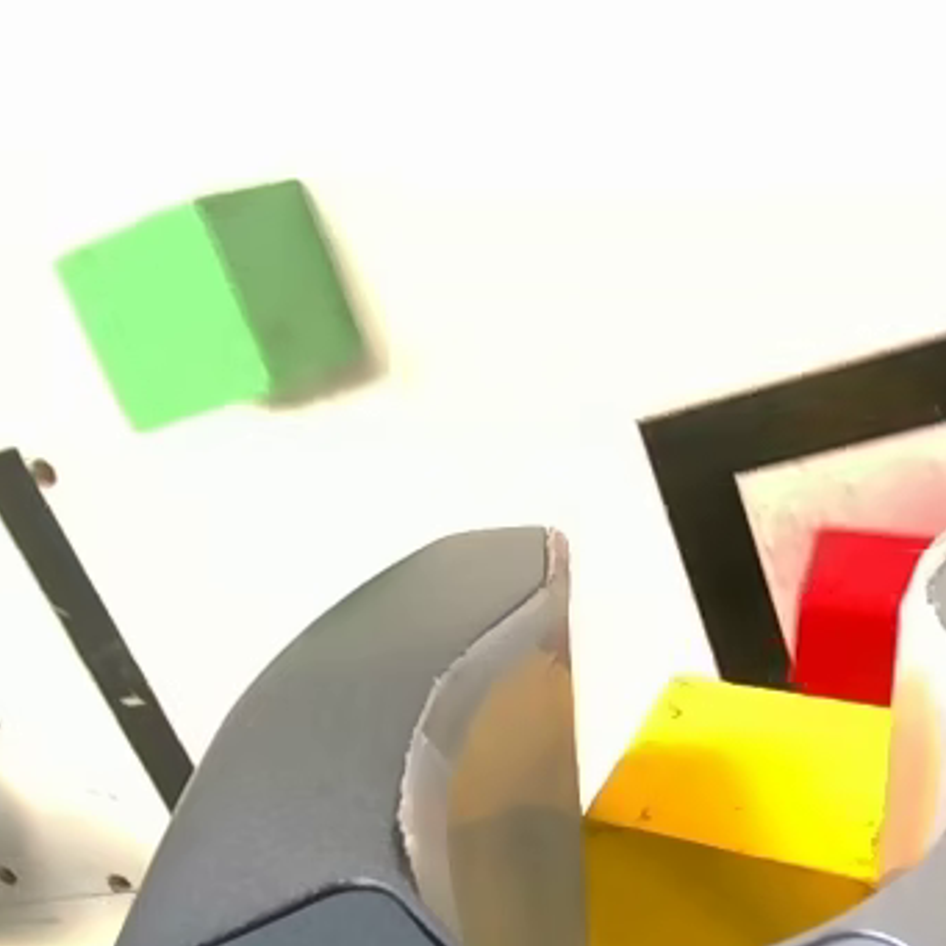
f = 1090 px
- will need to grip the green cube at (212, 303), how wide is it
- 1.5 inches
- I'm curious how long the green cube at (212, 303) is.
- 2.2 inches
